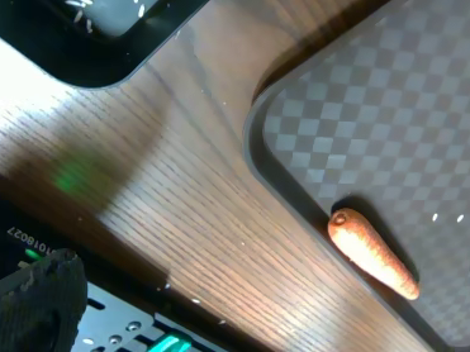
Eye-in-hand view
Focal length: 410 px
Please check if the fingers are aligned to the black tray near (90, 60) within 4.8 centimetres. Nope
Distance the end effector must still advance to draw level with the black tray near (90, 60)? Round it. 12 centimetres
